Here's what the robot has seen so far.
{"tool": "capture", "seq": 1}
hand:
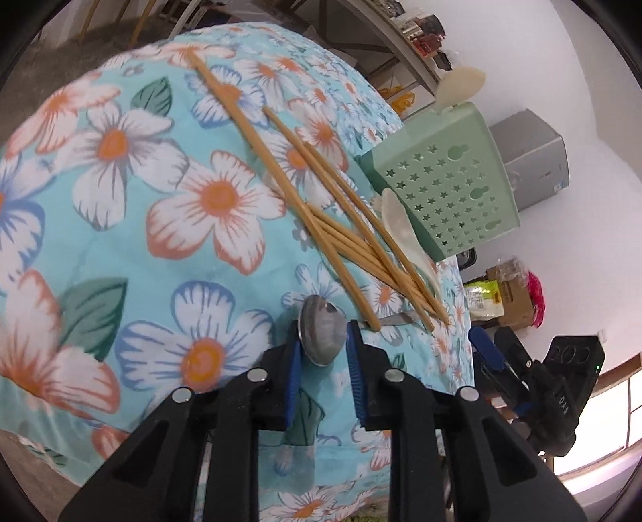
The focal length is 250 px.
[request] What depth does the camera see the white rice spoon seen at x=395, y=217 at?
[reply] Approx. 239 millimetres.
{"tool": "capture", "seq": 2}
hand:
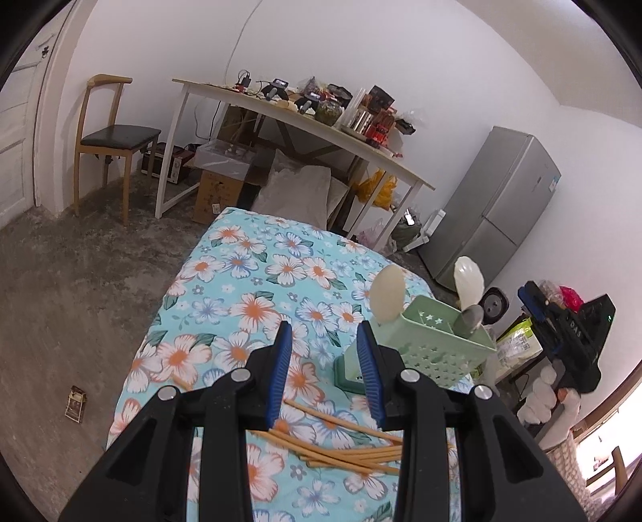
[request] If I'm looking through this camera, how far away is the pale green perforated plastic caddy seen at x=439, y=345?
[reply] Approx. 247 millimetres.
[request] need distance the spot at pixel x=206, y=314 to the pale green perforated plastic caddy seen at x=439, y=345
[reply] Approx. 281 millimetres.
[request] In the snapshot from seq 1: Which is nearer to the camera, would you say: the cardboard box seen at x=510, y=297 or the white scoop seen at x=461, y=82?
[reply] The white scoop.
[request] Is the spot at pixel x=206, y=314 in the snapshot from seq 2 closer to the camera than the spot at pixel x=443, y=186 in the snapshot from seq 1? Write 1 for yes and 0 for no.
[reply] 0
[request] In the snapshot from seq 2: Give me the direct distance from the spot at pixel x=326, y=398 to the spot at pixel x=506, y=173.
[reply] Approx. 2096 millimetres.
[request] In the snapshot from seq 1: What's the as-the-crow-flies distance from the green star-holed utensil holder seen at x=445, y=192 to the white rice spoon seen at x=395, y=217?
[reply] Approx. 63 millimetres.
